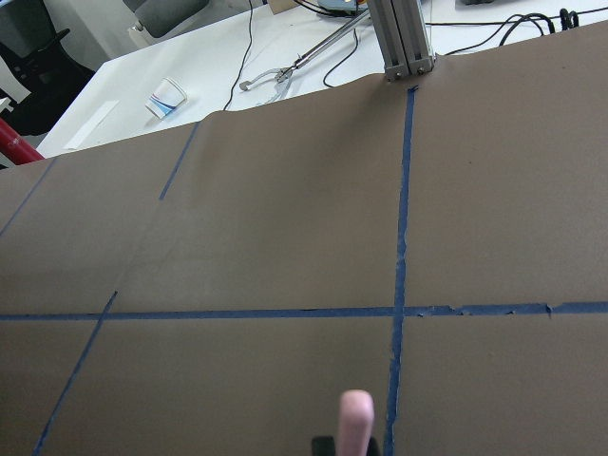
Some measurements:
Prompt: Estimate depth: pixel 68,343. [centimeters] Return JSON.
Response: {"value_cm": 58.6}

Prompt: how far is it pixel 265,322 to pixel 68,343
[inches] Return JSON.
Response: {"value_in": 11.7}

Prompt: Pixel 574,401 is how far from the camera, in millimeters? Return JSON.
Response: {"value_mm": 321}

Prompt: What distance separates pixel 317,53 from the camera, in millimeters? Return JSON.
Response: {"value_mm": 1004}

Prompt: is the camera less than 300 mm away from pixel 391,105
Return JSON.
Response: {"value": false}

